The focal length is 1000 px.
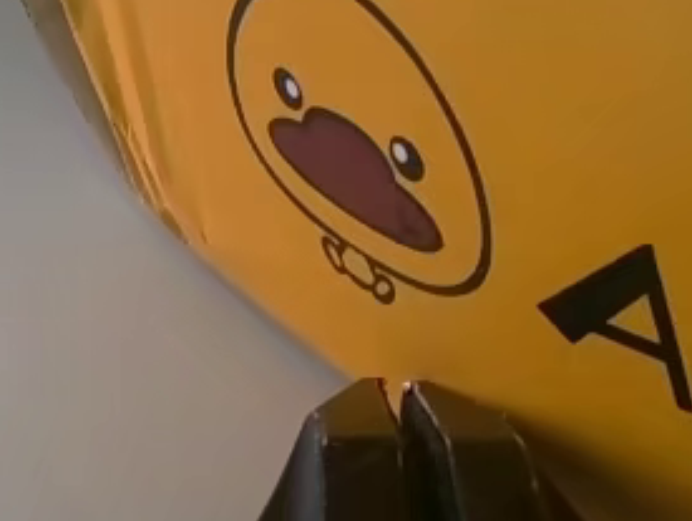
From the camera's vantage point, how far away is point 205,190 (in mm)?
115

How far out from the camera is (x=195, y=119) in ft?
0.35

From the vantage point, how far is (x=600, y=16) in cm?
6.4

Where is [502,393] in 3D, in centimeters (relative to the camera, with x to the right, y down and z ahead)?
(1.4, 1.2, 9.0)

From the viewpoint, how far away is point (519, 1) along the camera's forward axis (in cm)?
6.8

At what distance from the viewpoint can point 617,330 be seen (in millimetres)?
75

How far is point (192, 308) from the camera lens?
125 mm

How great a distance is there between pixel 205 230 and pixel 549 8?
0.07 meters

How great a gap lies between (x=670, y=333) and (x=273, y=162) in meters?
0.04

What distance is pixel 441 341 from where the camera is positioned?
93 millimetres

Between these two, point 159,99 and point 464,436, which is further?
point 159,99

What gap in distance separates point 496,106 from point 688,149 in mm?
15

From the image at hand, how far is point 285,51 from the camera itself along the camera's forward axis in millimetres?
89

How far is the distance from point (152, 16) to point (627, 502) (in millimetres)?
66

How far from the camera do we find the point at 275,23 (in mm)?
88

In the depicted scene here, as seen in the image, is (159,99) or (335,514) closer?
(335,514)

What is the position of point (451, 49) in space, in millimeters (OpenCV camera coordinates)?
(8, -15, 74)

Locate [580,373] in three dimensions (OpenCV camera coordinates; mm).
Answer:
(19, 9, 81)

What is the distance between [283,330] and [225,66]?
4.0cm

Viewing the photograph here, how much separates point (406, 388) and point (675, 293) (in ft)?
0.11

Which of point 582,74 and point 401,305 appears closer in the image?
point 582,74
